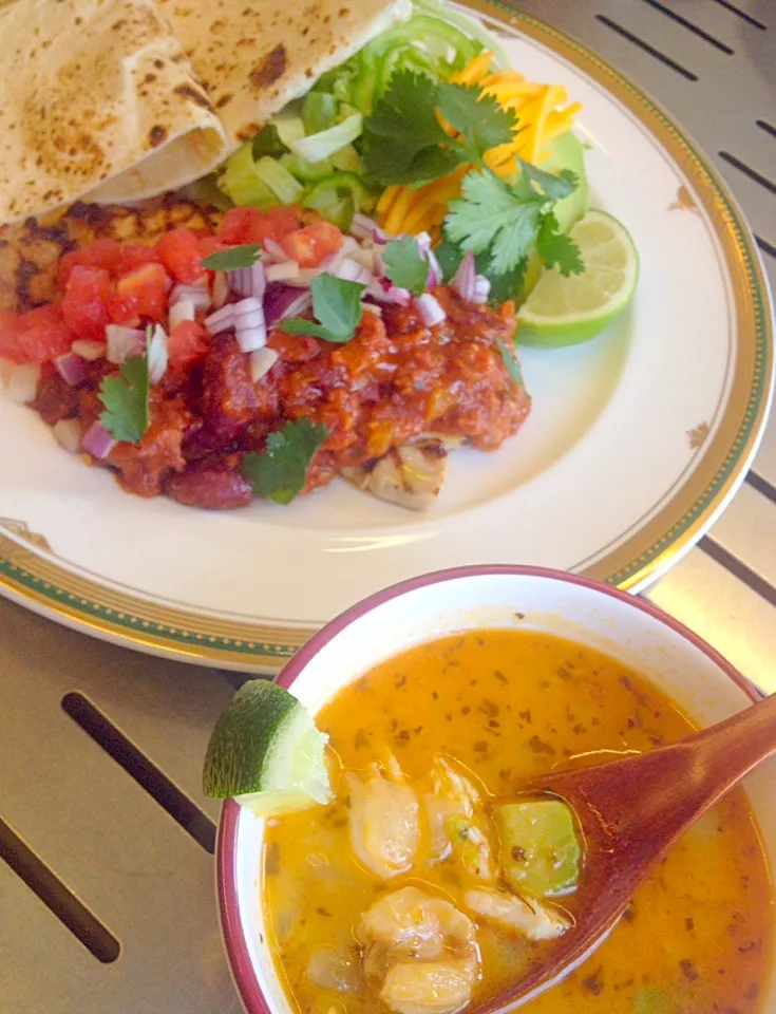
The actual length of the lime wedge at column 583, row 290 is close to 1.8 inches.
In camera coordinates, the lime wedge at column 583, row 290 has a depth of 16.0 inches.
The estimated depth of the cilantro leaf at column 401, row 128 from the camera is 16.1 inches.
